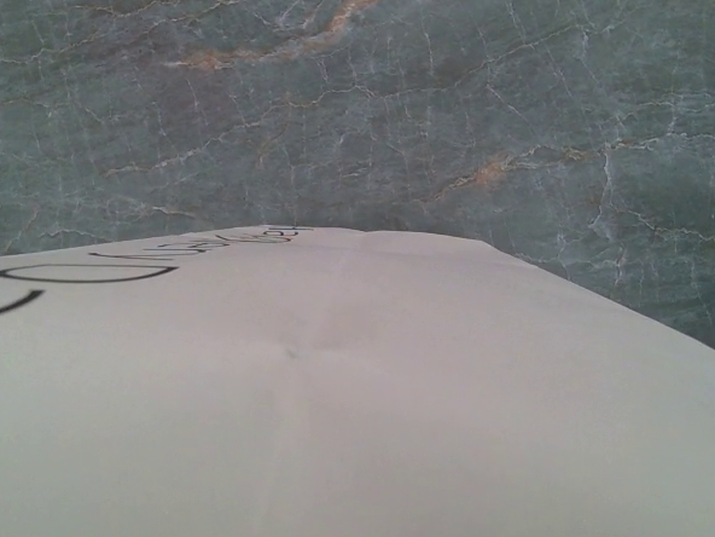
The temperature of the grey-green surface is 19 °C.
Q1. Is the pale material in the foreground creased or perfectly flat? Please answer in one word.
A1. Creased

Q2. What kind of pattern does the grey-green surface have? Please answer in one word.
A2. Marbled

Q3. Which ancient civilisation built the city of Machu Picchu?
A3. The Inca civilisation

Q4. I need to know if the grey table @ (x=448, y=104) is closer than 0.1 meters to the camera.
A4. no

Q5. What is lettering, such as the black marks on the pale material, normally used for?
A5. It is normally used to convey written information to a reader.

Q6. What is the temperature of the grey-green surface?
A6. 19 °C

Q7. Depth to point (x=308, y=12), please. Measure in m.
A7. 0.250 meters

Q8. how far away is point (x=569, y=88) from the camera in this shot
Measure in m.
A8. 0.245 meters

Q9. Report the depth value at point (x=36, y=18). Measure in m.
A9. 0.259 meters

